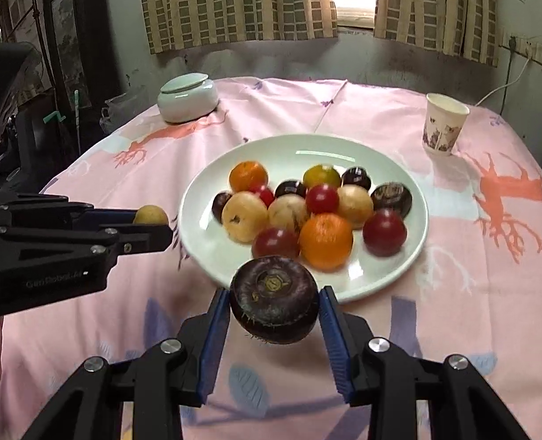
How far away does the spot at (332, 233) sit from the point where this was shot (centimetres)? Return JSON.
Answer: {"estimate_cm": 21.5}
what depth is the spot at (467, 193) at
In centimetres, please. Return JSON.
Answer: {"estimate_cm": 28.1}
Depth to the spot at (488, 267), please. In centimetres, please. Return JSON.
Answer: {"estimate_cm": 20.4}
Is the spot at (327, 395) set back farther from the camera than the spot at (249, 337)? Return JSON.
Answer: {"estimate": false}
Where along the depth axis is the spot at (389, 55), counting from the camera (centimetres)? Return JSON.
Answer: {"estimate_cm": 85.8}
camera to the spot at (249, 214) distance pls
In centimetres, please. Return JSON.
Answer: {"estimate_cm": 24.6}
